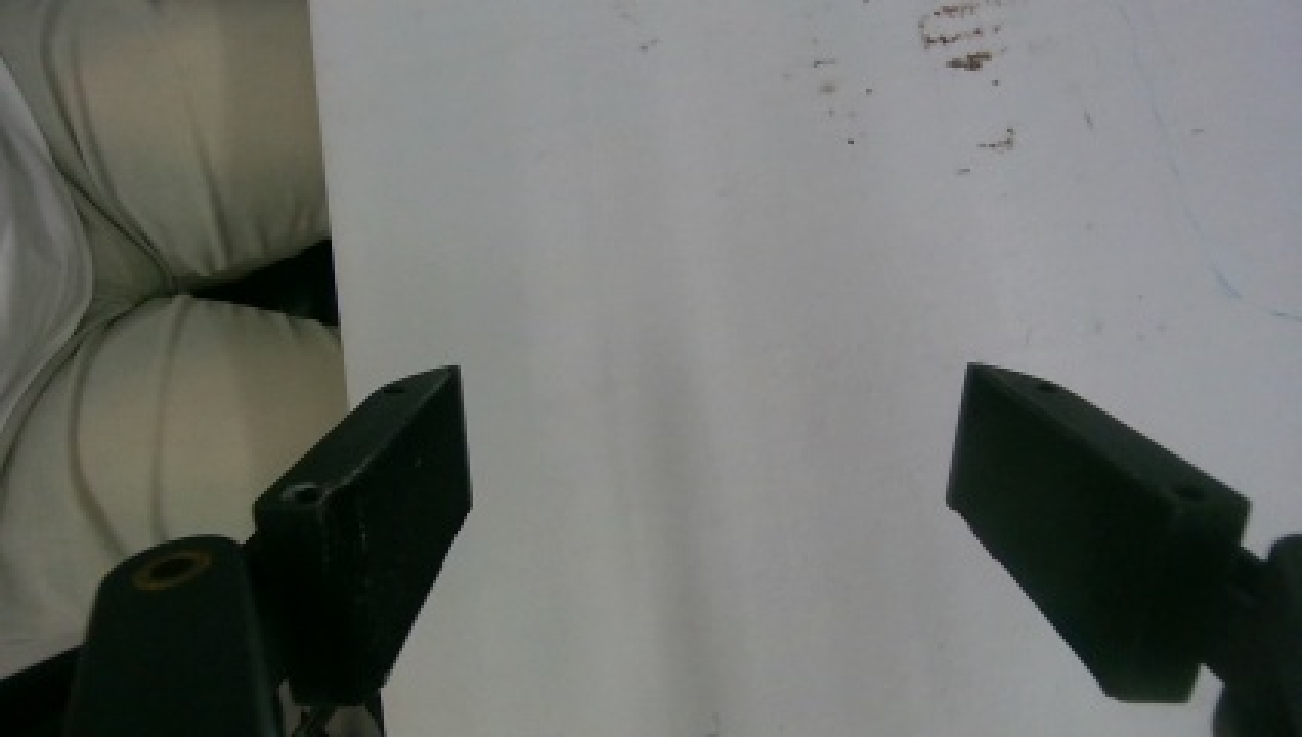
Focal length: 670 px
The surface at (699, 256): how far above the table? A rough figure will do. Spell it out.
zero centimetres
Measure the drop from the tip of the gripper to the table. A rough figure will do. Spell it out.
eleven centimetres
